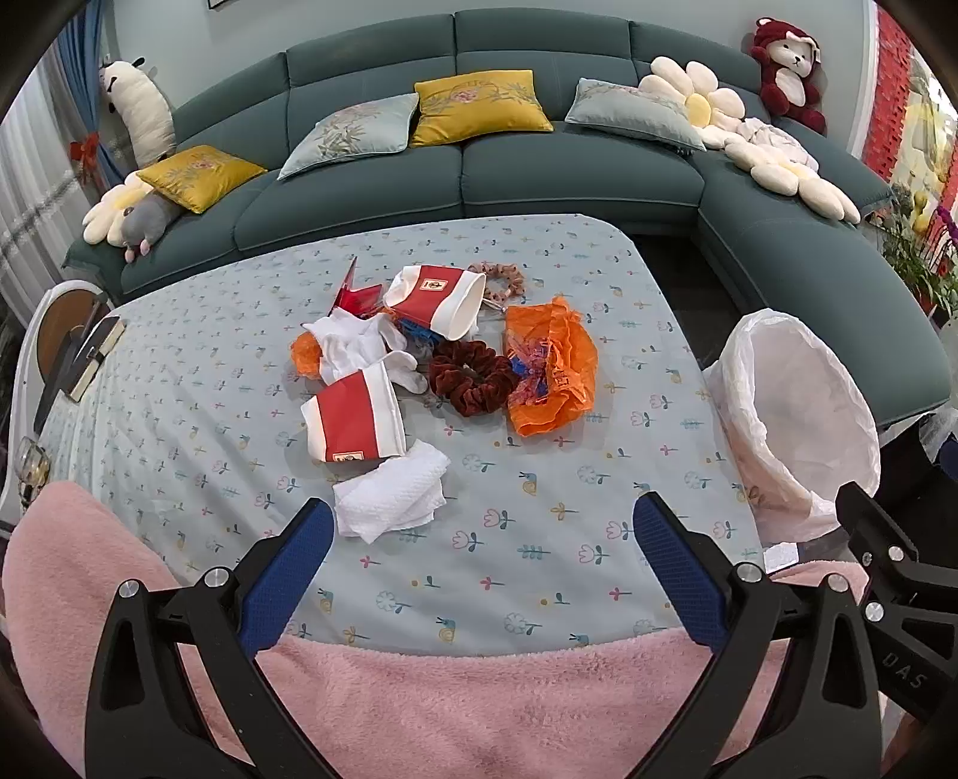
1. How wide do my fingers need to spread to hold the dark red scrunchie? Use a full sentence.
The physical width of the dark red scrunchie comes out to 6.2 centimeters.
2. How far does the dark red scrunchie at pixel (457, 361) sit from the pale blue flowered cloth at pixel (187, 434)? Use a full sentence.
As the crow flies, the pale blue flowered cloth at pixel (187, 434) to the dark red scrunchie at pixel (457, 361) is 34.4 centimeters.
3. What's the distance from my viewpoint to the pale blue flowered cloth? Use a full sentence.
The camera sees the pale blue flowered cloth at a depth of 34.2 centimeters.
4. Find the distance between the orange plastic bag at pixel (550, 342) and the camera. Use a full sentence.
The orange plastic bag at pixel (550, 342) sits 35.0 centimeters from the camera.
